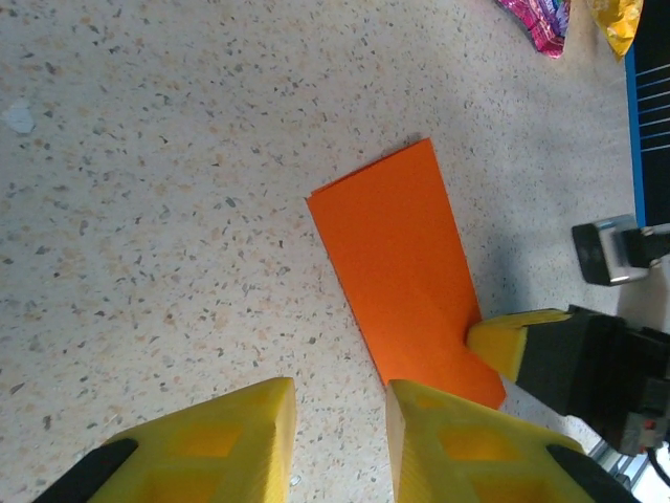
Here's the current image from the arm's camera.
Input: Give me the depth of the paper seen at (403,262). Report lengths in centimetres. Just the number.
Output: 23.5
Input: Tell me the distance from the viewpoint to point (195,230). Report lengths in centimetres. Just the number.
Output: 15.9
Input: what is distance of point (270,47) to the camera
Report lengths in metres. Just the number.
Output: 0.184
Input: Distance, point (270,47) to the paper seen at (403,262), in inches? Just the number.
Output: 5.1
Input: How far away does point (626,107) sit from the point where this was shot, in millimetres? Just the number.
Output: 532
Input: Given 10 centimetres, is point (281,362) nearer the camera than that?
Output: No.
